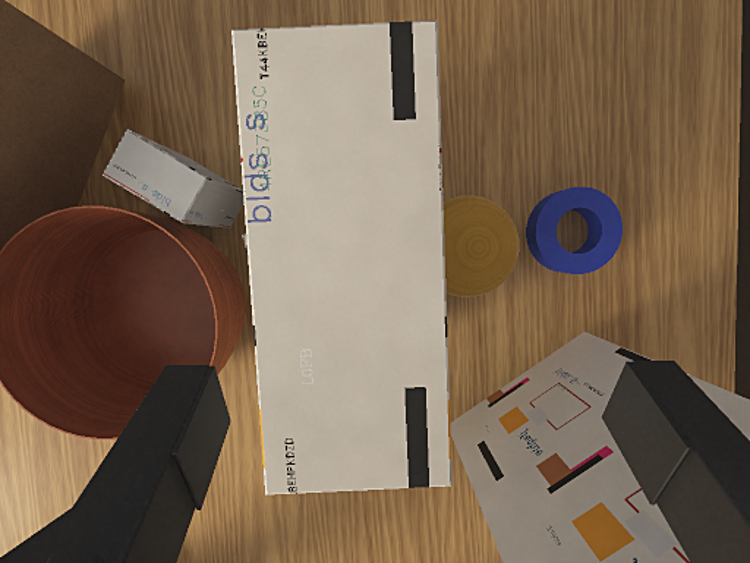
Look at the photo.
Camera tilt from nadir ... 5°
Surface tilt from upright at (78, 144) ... 0°
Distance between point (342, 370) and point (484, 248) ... 146 millimeters
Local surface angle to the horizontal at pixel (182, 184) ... 0°
